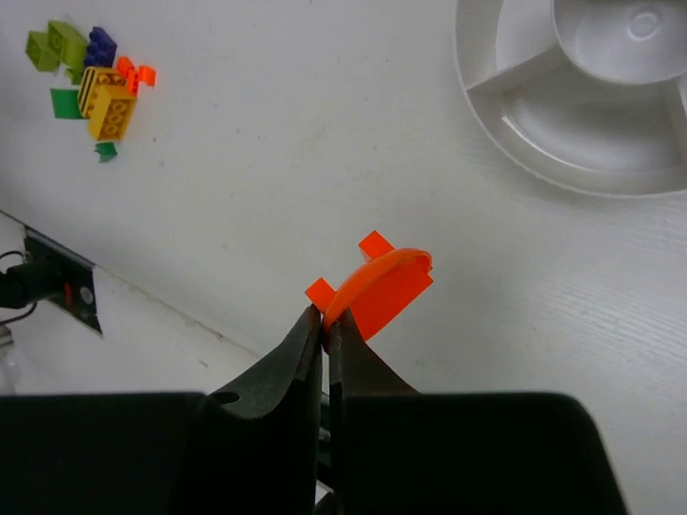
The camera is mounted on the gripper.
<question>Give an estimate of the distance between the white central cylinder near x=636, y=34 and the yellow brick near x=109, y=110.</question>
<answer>about 18.5 in</answer>
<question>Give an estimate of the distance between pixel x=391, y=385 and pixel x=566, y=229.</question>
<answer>about 9.5 in</answer>
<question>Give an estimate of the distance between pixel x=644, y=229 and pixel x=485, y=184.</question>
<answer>about 3.8 in</answer>
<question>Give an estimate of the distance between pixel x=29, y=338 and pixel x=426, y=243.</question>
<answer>about 35.3 in</answer>
